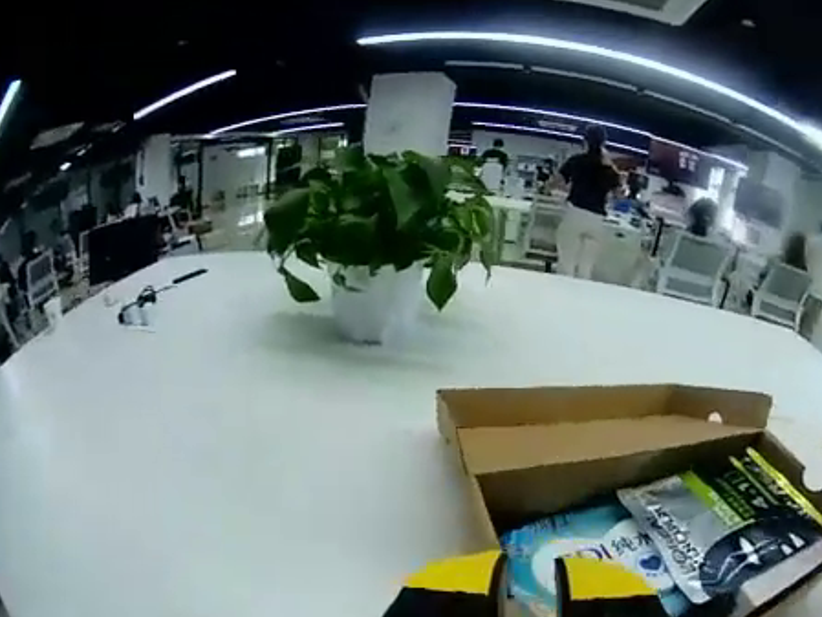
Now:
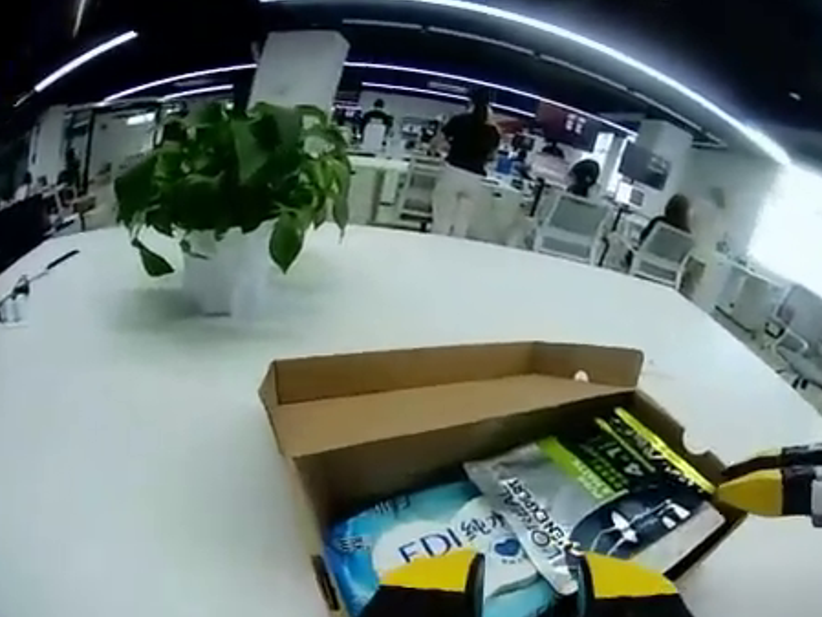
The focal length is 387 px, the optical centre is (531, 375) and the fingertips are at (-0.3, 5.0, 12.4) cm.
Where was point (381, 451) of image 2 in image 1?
[550, 473]
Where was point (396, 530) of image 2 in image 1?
[554, 543]
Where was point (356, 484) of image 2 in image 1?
[520, 502]
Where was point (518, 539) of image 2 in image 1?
[661, 556]
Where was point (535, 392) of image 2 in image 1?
[676, 431]
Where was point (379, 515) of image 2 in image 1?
[539, 530]
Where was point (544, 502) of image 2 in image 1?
[684, 526]
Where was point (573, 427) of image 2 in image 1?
[709, 463]
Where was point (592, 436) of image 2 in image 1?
[725, 472]
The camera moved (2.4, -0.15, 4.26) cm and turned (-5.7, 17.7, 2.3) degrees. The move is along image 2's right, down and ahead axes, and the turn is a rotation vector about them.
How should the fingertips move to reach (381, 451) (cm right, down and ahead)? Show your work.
Same point in image 1: (550, 473)
Lens distortion: too large to triangulate
Depth by eye ≈ 21.4 cm
Right of the camera ≈ -8.9 cm
Down from the camera ≈ 4.5 cm
Offset = (right, down, depth) - fingertips = (-8.9, 4.5, 21.4) - (-0.3, 5.0, 12.4) = (-8.6, -0.5, 9.0) cm
Between the fingers? no
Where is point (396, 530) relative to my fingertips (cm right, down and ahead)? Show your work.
Same point in image 1: (554, 543)
Lens distortion: too large to triangulate
Depth by eye ≈ 21.2 cm
Right of the camera ≈ -8.2 cm
Down from the camera ≈ 9.4 cm
Offset = (right, down, depth) - fingertips = (-8.2, 9.4, 21.2) - (-0.3, 5.0, 12.4) = (-7.9, 4.4, 8.8) cm
Between the fingers? no
